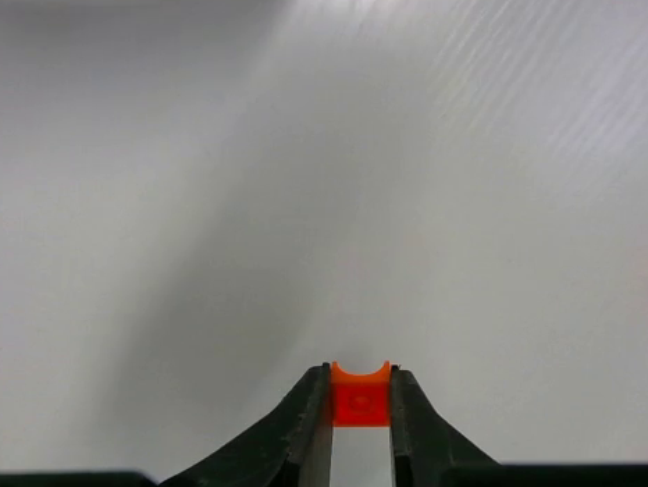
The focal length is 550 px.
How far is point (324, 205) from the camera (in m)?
0.176
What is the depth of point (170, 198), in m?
0.171
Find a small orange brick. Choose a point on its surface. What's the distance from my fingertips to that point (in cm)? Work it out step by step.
Where the fingertips would meet: at (361, 381), depth ≈ 14.9 cm
Small orange brick: at (360, 401), depth ≈ 14.5 cm
Ahead = object depth - fingertip depth = 14.5 - 14.9 = -0.4 cm
Right of the fingertips ≈ 0.0 cm
Down from the fingertips ≈ 0.5 cm
Distance = sqrt(ahead^2 + right^2 + down^2) = sqrt((-0.4)^2 + 0.0^2 + 0.5^2) = 0.6 cm
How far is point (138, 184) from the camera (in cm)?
16.8
